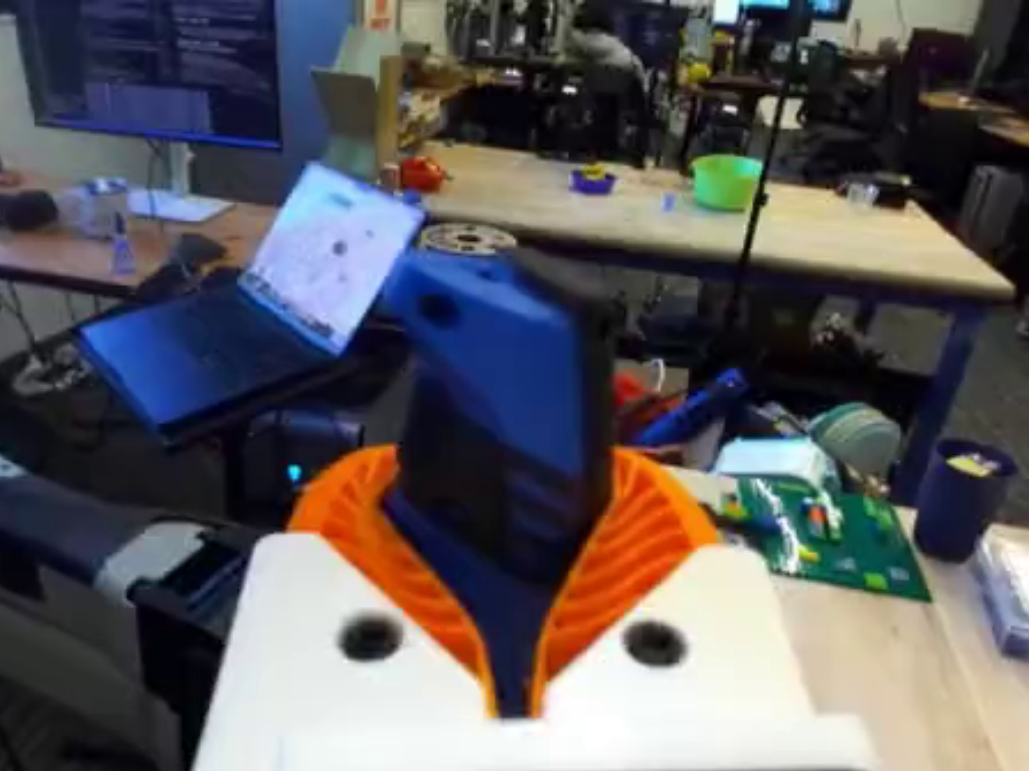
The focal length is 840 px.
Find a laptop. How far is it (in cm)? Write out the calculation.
Position in the image: (224, 346)
Endpoints: (127, 404), (403, 205)
Apparent size = √((403 - 127)² + (404 - 205)²) = 340 px
Physical size ≈ 41.5 cm
Depth = focal length · physical size / apparent size = 840 · 41.5 / 340 = 102.5 cm
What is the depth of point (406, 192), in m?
2.354
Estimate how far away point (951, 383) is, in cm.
212.8
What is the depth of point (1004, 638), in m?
0.690
